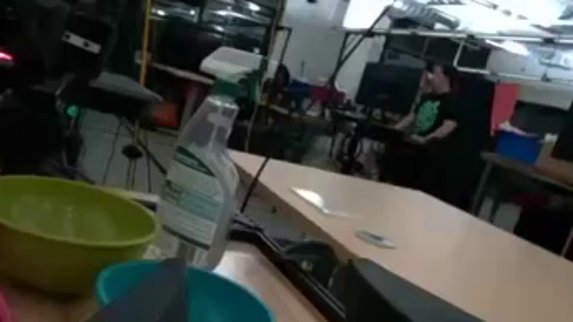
Homework: given the wrist camera view, must the robot's hand move up or down to point directly at the blue bowl located at (231, 317)? -> Down.
Is the blue bowl located at (231, 317) beyond where the jaws end up after a 10 centimetres advance along their pointing direction? -> Yes.
